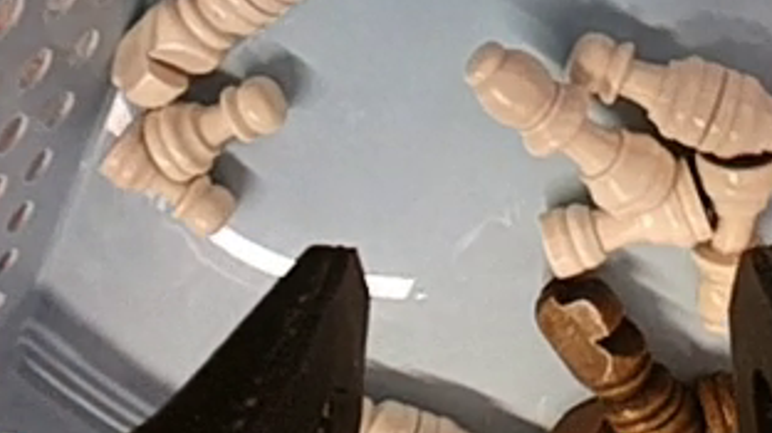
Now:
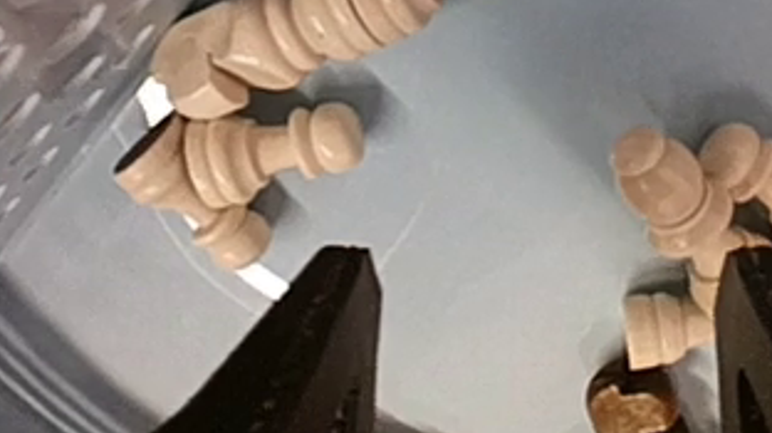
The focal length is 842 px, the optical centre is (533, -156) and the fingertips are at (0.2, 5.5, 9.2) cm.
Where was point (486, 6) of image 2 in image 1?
out of view
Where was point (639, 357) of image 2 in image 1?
[559, 264]
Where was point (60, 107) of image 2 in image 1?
[31, 104]
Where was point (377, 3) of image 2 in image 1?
out of view
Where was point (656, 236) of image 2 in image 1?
[524, 138]
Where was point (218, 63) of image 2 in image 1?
[152, 55]
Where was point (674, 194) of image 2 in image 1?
[524, 96]
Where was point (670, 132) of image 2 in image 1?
[535, 51]
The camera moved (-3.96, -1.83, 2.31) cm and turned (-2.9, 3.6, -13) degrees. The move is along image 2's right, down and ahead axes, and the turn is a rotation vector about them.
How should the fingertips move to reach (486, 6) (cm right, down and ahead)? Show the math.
Match in image 1: out of view, so can't triangulate
Depth ≈ 13.0 cm
Right of the camera = (x - centre x) × depth / focal length = (486 - 533) × 13.0 / 842 = -0.7 cm
Down from the camera = (y - centre y) × depth / focal length = (6 - (-156)) × 13.0 / 842 = 2.5 cm
From the fingertips = (right, down, depth) - fingertips = (-0.7, 2.5, 13.0) - (0.2, 5.5, 9.2) = (-0.9, -3.0, 3.8) cm
If I closed now, would that point be between the fingertips? no
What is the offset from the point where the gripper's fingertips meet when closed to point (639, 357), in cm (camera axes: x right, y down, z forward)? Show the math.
Match in image 1: (559, 264)
Lens distortion: too large to triangulate
Depth ≈ 12.6 cm
Right of the camera ≈ 1.8 cm
Down from the camera ≈ 8.9 cm
From the fingertips = (right, down, depth) - fingertips = (1.8, 8.9, 12.6) - (0.2, 5.5, 9.2) = (1.6, 3.4, 3.4) cm
If I closed now, would that point be between the fingertips? no
